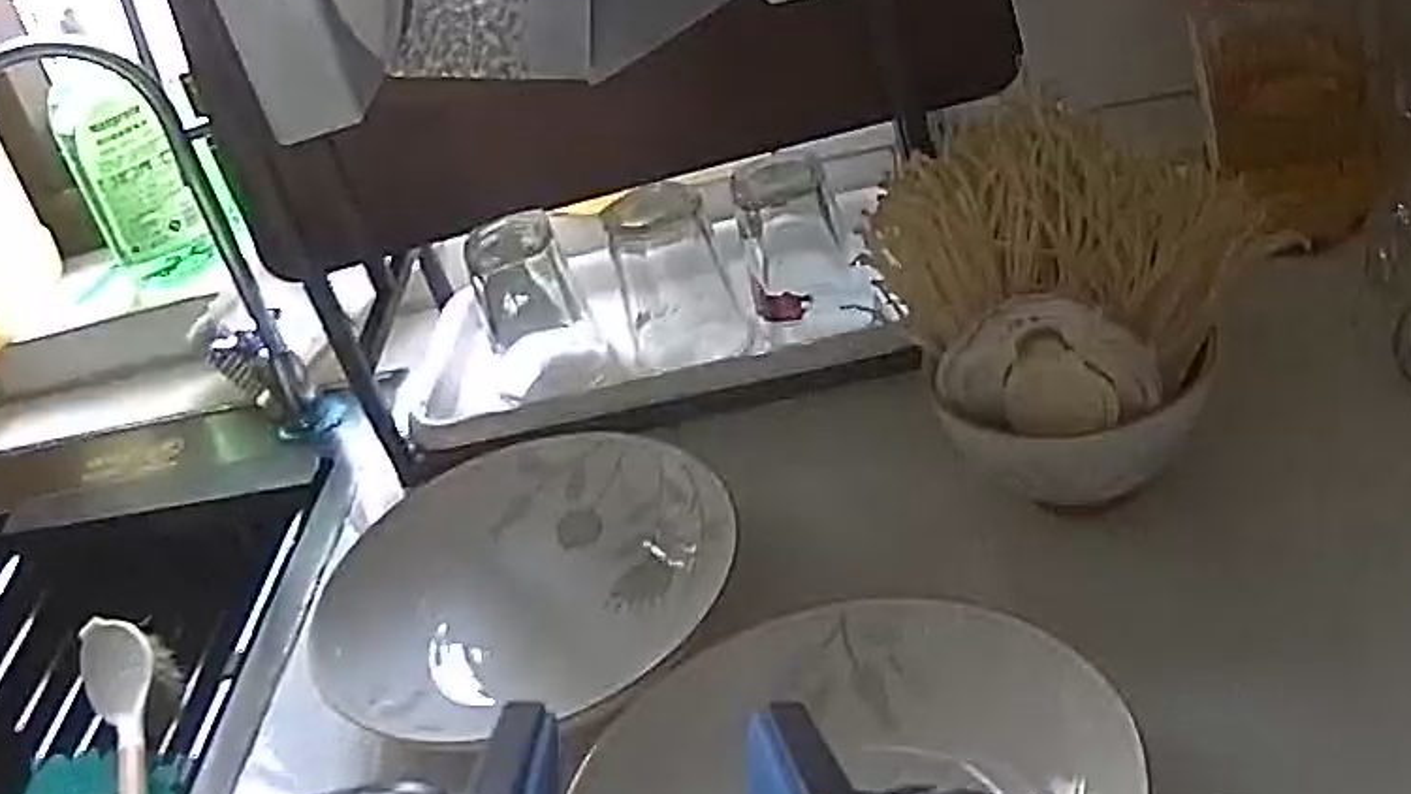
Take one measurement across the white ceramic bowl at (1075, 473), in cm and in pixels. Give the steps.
Real span: about 8.9 cm
Opposite edges: (969, 463), (1198, 419)
Apparent span = sqrt((1198 - 969)^2 + (463 - 419)^2) = 233 px
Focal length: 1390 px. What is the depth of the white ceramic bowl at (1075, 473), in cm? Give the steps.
Depth = focal length * real span / apparent span = 1390 * 8.9 / 233 = 53.1 cm
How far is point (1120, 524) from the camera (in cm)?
53.7
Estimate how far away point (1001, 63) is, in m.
0.654
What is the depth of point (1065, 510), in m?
0.554
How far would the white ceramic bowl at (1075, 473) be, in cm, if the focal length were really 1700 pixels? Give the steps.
Depth = focal length * real span / apparent span = 1700 * 8.9 / 233 = 64.9 cm
